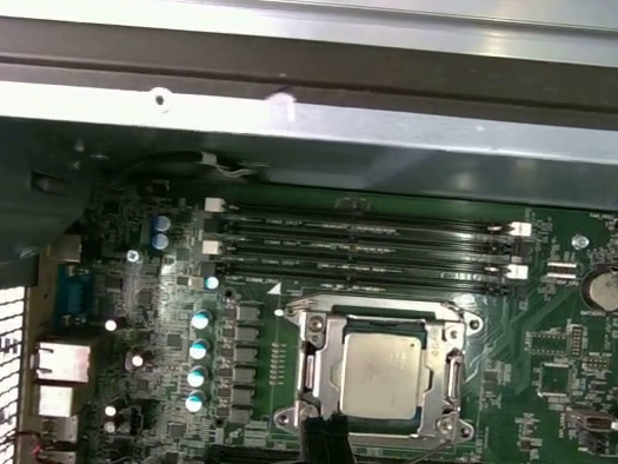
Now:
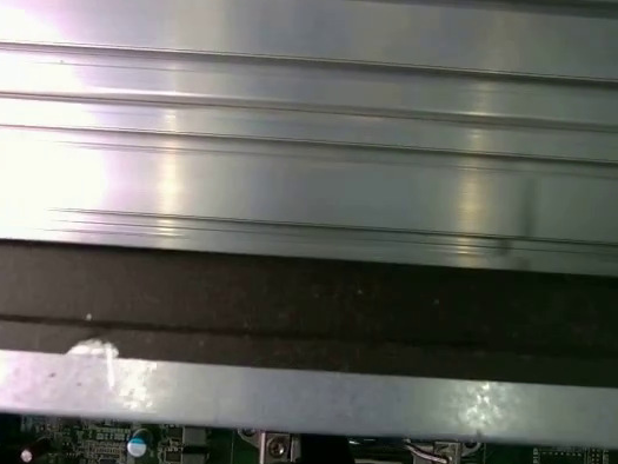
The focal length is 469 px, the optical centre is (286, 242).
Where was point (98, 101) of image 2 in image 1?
hidden
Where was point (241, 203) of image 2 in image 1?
hidden
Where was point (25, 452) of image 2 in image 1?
[109, 322]
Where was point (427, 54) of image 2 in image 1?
[445, 4]
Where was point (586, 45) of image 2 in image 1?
out of view
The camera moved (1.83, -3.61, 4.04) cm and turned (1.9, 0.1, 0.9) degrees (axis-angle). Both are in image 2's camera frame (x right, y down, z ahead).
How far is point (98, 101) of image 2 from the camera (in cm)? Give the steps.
In image 1: hidden, so can't triangulate
Depth ≈ 23.0 cm
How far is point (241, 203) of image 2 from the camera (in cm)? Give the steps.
In image 1: hidden, so can't triangulate
Depth ≈ 23.2 cm
